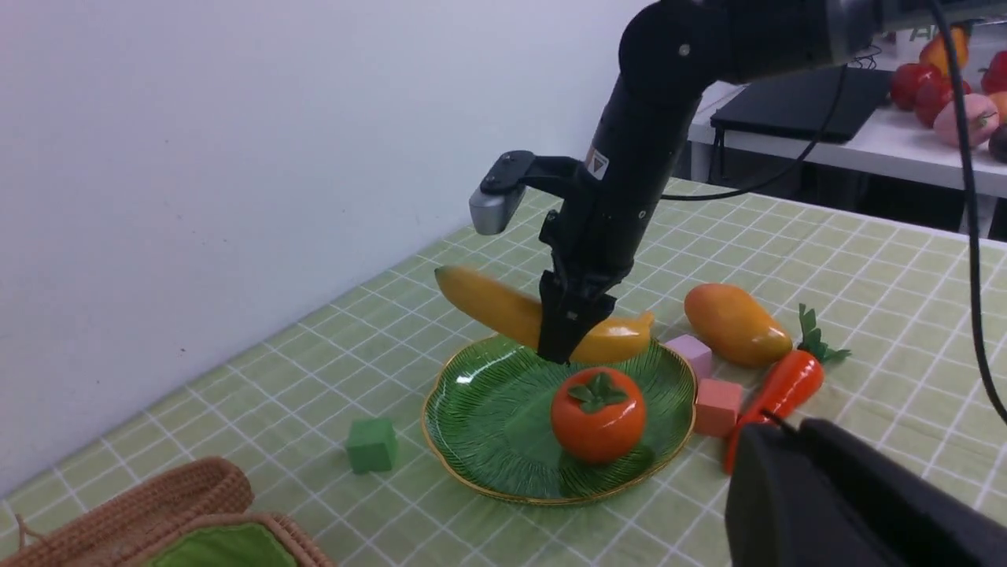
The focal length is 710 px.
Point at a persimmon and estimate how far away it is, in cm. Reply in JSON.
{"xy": [599, 408], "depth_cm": 58.7}
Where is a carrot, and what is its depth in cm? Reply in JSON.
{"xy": [795, 379], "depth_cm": 63.8}
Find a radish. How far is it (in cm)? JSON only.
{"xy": [980, 107], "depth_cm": 106.5}
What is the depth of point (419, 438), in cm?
70.2
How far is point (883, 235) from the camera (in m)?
0.925
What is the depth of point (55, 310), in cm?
67.2
